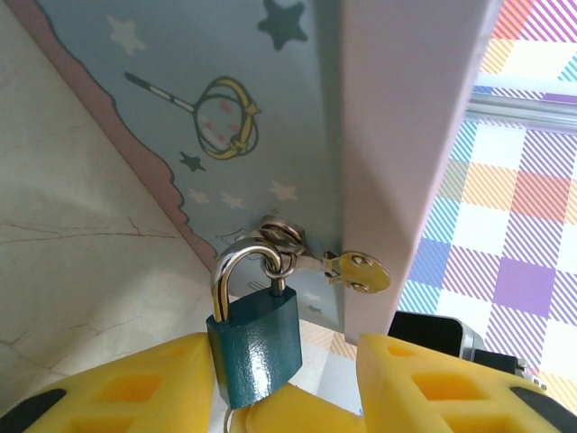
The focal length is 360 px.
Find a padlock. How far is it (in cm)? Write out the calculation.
Pixel: (253, 331)
Edge pixels: (244, 239), (260, 400)
Size in the image = √((260 − 244)² + (400 − 239)²) = 162 px
Physical size ≈ 4.2 cm
Distance from the camera = focal length × physical size ÷ size in the image = 360 × 4.2 ÷ 162 = 9.3 cm
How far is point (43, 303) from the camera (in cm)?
8.0
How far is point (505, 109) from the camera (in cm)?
69.4
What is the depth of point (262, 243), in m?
0.088
